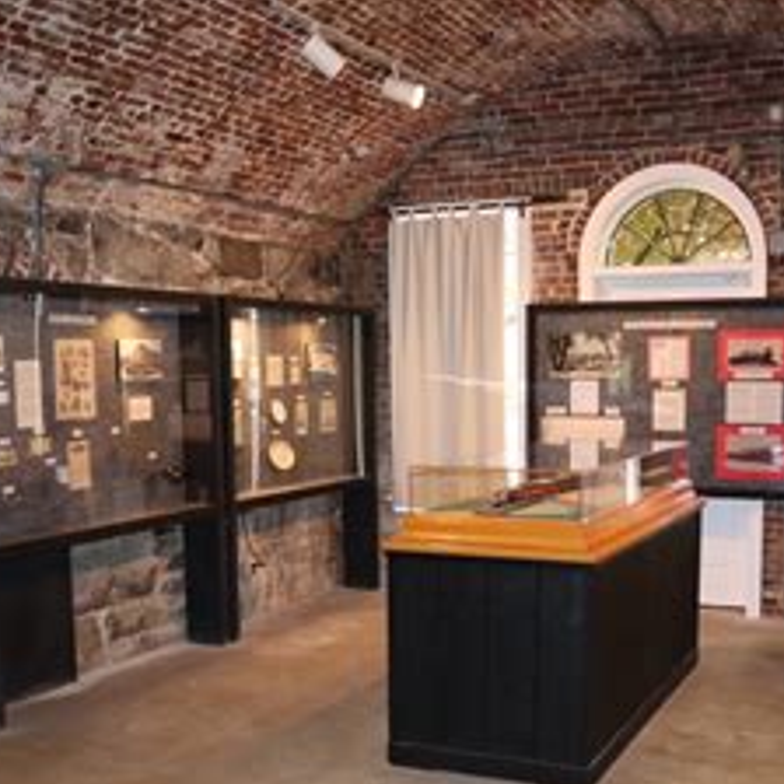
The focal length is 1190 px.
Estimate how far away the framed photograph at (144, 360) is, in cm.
665.2
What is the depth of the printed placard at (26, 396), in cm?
584.0
